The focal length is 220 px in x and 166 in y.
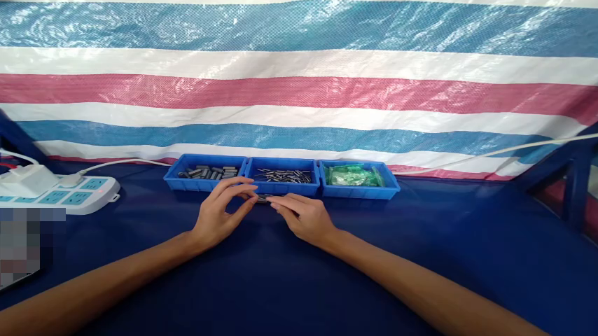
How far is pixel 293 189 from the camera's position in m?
0.446

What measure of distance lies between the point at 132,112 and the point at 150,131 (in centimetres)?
5.9

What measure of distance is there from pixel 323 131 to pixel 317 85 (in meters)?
0.126

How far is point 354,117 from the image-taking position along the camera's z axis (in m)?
0.406

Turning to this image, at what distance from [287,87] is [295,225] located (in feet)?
0.952

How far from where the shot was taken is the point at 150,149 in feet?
1.524

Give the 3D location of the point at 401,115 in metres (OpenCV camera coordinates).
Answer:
(0.191, -0.129, 0.407)

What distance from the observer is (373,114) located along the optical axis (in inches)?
15.87

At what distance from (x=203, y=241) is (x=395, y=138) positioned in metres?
0.415

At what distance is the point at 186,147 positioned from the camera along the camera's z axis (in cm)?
46.3

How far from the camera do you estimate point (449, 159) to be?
1.711ft

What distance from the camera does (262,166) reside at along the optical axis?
0.503 metres

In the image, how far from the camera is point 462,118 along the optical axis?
415 mm

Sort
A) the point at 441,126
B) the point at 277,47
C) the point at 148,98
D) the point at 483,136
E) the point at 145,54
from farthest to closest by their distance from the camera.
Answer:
the point at 483,136 > the point at 441,126 > the point at 148,98 > the point at 145,54 > the point at 277,47

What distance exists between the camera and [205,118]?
0.392 meters

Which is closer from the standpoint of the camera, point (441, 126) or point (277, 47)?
point (277, 47)

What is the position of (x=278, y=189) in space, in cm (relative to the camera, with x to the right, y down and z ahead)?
(-4.1, 5.5, 44.7)

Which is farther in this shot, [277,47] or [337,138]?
[337,138]

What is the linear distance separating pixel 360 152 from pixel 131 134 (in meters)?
0.485

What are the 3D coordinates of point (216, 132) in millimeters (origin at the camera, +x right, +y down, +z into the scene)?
(-171, -97, 434)

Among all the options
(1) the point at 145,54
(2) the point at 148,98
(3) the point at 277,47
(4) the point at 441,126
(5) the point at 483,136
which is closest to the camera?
(3) the point at 277,47

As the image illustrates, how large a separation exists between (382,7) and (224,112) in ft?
1.022

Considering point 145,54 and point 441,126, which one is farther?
point 441,126
